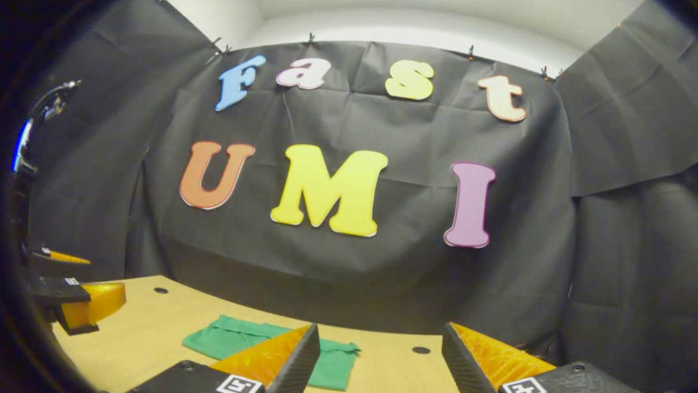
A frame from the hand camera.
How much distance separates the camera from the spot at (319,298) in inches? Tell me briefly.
Maybe 28.8 inches.

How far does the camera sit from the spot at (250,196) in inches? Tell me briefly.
It's roughly 32.4 inches from the lens.

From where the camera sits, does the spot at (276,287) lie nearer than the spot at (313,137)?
Yes

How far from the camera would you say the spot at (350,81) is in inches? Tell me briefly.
The depth is 37.2 inches.

